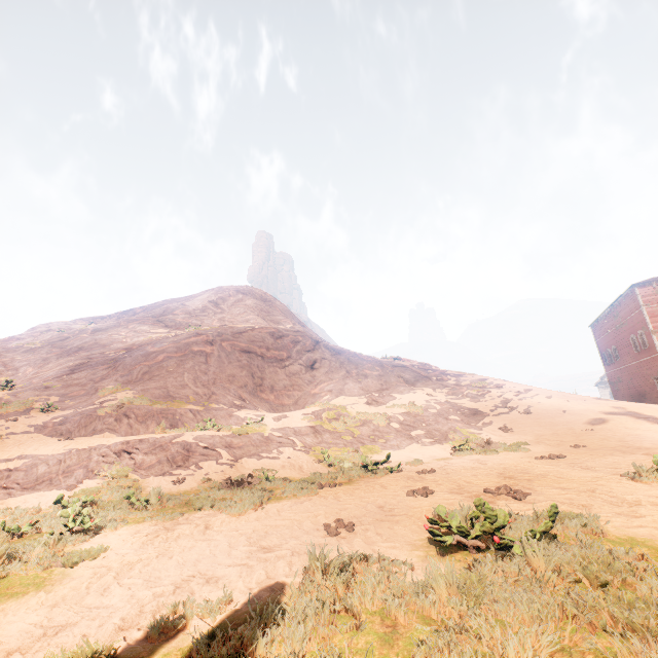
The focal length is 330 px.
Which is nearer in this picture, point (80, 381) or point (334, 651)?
point (334, 651)

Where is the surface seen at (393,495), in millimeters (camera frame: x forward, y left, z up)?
(7227, -1411, -3647)

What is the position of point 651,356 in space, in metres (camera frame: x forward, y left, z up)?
(28.33, -27.75, -2.35)

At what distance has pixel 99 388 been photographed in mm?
17828

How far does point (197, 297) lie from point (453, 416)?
116ft

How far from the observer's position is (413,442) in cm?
1491

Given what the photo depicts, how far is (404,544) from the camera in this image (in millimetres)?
4297

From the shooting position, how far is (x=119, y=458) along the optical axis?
1109cm

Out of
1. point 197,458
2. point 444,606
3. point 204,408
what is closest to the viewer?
point 444,606

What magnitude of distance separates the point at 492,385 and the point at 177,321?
30141 mm

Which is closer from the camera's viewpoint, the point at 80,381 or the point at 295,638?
the point at 295,638

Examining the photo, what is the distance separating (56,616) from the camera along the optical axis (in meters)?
3.22

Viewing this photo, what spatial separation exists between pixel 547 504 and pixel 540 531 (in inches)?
94.9

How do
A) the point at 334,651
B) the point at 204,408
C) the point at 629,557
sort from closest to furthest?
the point at 334,651, the point at 629,557, the point at 204,408

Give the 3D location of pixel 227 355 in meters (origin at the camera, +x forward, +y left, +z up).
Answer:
(22.66, 6.97, -1.81)

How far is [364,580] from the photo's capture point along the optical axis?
122 inches

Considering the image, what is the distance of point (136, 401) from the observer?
1527 centimetres

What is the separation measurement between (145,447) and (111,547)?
7199mm

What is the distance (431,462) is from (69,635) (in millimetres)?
10917

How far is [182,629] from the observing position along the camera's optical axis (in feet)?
9.23

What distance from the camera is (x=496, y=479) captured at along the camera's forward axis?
7.80 m

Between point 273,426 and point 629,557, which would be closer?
point 629,557

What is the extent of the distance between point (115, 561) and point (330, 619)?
3573 mm
